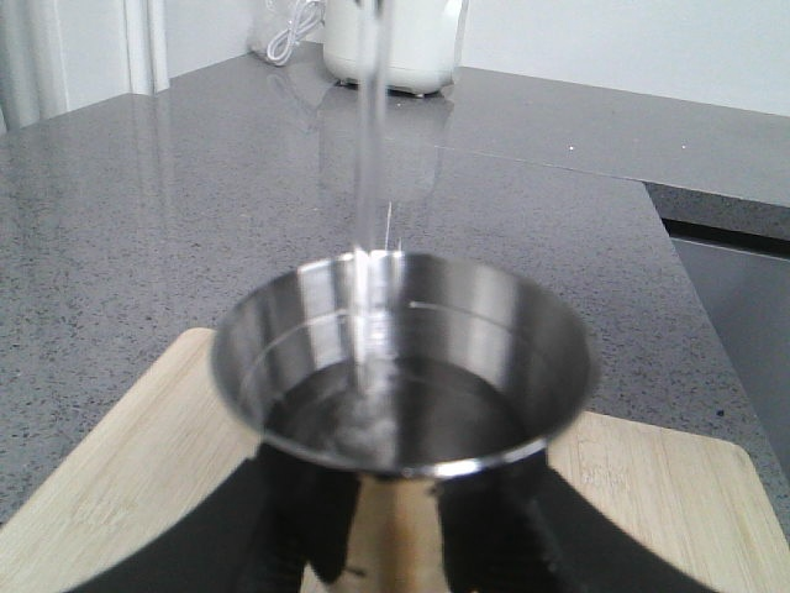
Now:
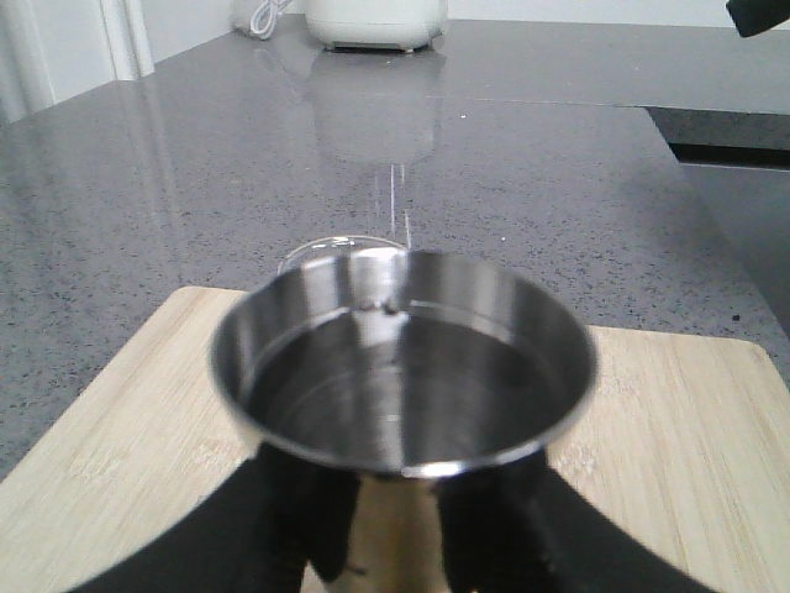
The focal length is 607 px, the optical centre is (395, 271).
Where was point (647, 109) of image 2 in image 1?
[645, 184]
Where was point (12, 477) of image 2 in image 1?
[19, 518]
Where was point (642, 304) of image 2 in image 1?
[632, 389]
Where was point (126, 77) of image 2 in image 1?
[141, 90]
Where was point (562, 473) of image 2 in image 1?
hidden
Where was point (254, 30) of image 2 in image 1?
[270, 56]
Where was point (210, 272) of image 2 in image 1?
[217, 311]
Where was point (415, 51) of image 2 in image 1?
[425, 96]
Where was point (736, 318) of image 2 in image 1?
[720, 413]
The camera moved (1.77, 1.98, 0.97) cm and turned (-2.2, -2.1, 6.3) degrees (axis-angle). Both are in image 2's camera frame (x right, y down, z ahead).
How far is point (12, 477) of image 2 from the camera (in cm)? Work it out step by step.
Match in image 1: (19, 518)
Lens distortion: small
With the camera's turn undone = (19, 518) rotated by (2.2, 2.1, -6.3) degrees = (81, 523)
Shift in x = 81 - 12 = 69 px
Pixels from centre = 81 - 395 = -314 px
Depth = (focal length * move right - pixels from centre * move ahead) / shift = (607 * 1.77 - (-314) * 0.97) / 69 = (1074.39 - (-304.58)) / 69 = 1378.97 / 69 = 20.0 cm
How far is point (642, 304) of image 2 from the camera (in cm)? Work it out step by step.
Match in image 1: (632, 389)
Lens distortion: small
With the camera's turn undone = (632, 389) rotated by (2.2, 2.1, -6.3) degrees = (667, 339)
Shift in y = 339 - 304 = 35 px
Pixels from centre = 339 - 271 = 68 px
Depth = (focal length * move down - pixels from centre * move ahead) / shift = (607 * 1.98 - 68 * 0.97) / 35 = (1201.86 - 65.96) / 35 = 1135.9 / 35 = 32.5 cm
